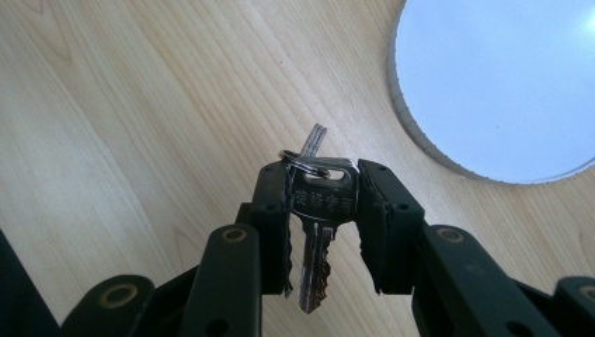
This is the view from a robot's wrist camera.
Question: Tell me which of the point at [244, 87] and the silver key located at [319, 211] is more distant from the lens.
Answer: The point at [244, 87] is the farther one.

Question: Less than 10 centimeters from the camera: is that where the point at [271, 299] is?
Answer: No.

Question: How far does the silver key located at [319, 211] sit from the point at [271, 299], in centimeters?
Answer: I'd say 13.3 centimeters.

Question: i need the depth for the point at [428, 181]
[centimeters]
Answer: 21.0 centimeters from the camera.

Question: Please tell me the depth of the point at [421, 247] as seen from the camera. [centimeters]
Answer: It's roughly 7.2 centimeters from the lens.

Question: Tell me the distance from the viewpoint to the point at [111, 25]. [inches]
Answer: 8.4 inches or so.

